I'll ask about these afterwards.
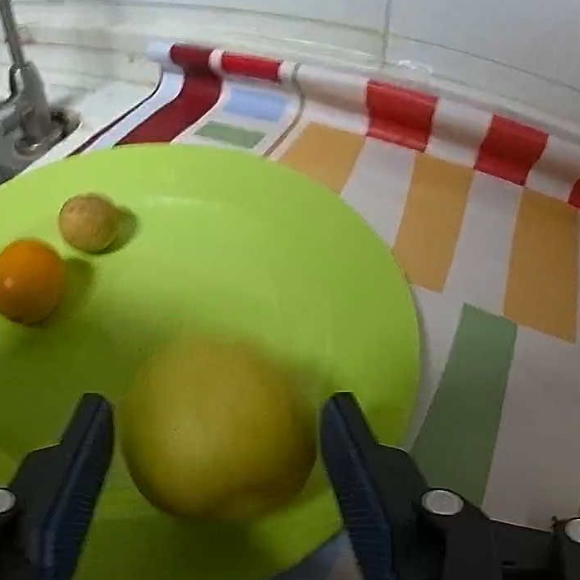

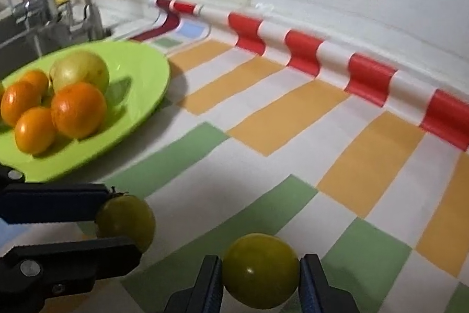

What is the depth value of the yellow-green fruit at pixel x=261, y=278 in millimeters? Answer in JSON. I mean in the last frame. {"estimate_mm": 106}
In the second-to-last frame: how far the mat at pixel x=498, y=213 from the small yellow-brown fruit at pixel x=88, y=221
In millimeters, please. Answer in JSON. {"estimate_mm": 210}
